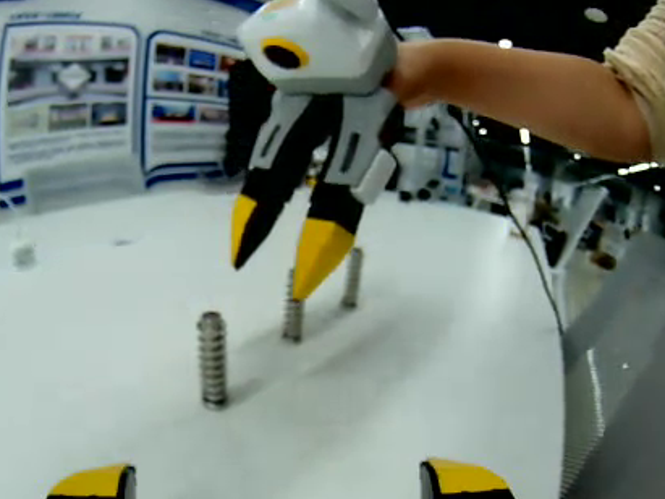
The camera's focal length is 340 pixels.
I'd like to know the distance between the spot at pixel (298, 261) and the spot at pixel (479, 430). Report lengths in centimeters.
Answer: It's about 16 centimeters.
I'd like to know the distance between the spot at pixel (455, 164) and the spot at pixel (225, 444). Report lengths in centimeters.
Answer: It's about 391 centimeters.
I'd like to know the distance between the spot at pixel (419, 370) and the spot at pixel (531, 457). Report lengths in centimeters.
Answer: It's about 11 centimeters.
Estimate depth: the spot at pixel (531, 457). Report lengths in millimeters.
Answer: It's 160 millimeters away.
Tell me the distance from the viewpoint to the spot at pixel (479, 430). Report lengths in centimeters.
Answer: 18 centimeters from the camera.
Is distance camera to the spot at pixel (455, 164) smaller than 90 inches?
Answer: No.
